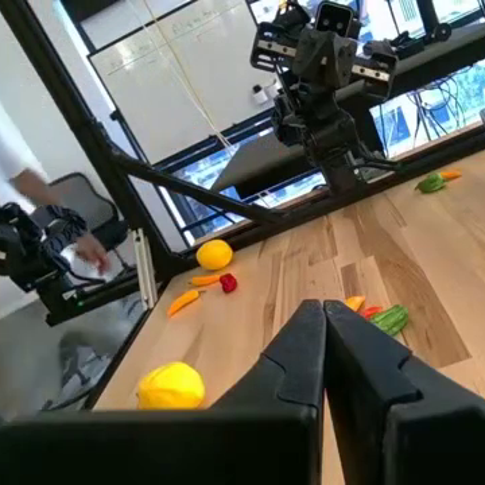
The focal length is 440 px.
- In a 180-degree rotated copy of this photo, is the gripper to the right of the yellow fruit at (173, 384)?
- No
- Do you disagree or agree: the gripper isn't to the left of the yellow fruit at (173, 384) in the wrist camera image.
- Agree
